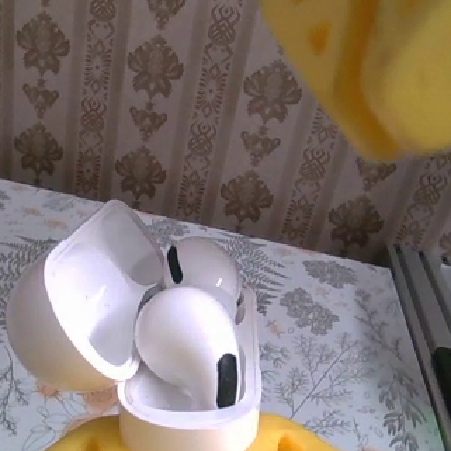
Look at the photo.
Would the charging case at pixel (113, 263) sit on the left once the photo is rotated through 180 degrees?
no
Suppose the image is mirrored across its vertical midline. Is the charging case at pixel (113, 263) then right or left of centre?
right
